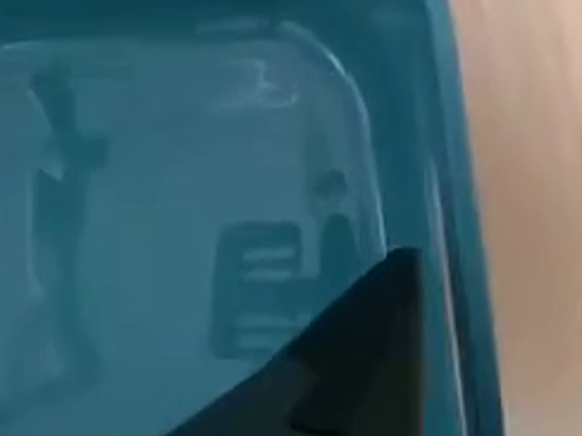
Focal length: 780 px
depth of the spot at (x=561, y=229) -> Somewhere near 16.0 cm.
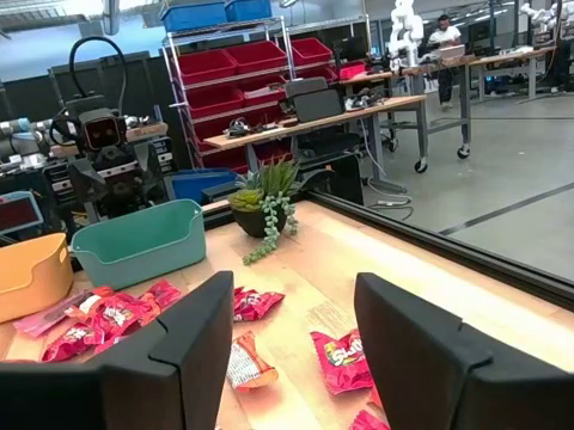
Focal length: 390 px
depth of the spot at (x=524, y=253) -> Somewhere near 215.7 cm.
